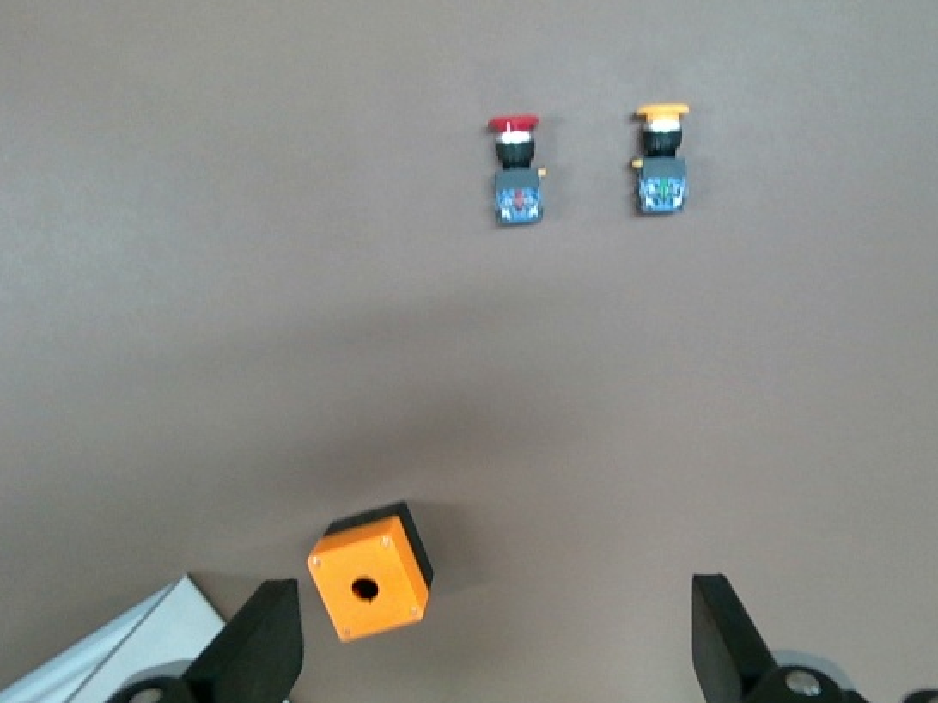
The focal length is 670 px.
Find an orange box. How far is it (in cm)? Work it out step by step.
Position in the image: (370, 566)
Edge pixels: (351, 517), (392, 628)
Apparent span = √((392 − 351)² + (628 − 517)²) = 118 px
Real span ≈ 9.7 cm
Distance from the camera = focal length × real span / apparent span = 670 × 9.7 / 118 = 55.1 cm
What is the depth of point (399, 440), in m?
0.57
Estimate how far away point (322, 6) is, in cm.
48.9
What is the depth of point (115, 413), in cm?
56.1
